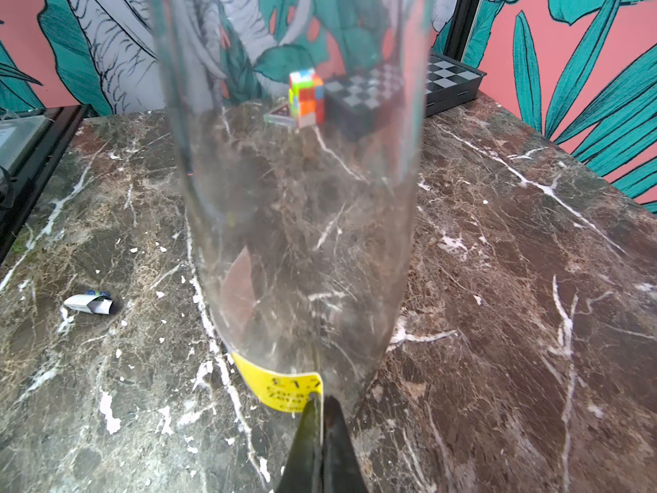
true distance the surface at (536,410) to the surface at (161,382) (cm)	27.7
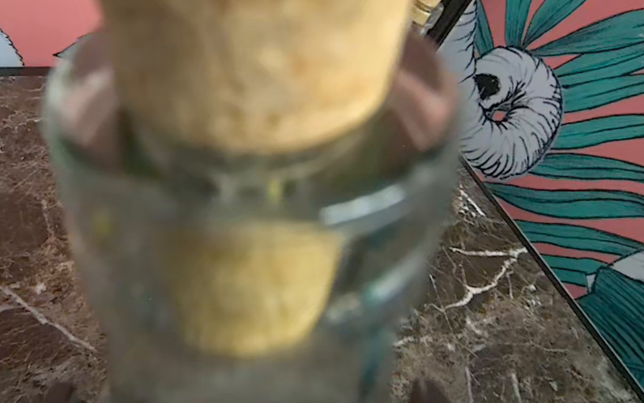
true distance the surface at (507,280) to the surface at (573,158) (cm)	18.7
